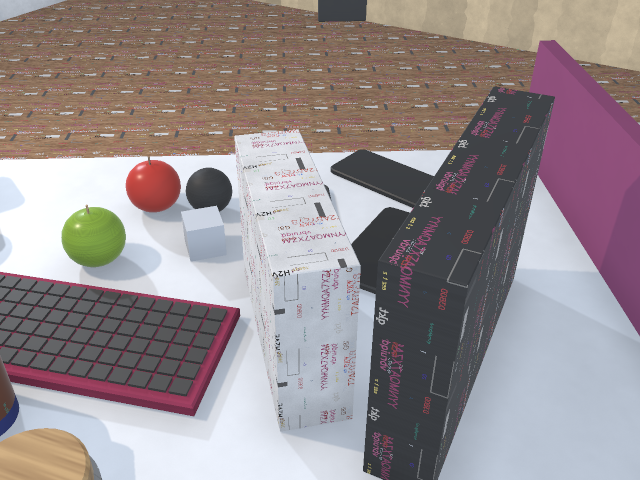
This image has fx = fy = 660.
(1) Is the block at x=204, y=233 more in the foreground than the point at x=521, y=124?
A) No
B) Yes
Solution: A
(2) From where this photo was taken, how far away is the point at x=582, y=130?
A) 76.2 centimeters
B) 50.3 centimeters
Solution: A
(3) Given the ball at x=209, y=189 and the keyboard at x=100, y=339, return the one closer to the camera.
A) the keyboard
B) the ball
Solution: A
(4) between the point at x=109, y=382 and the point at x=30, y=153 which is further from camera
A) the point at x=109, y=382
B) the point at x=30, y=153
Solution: B
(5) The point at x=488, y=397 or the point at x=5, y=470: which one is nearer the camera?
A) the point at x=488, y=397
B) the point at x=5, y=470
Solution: B
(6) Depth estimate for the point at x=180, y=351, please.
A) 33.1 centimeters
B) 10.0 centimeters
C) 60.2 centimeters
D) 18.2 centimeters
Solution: C
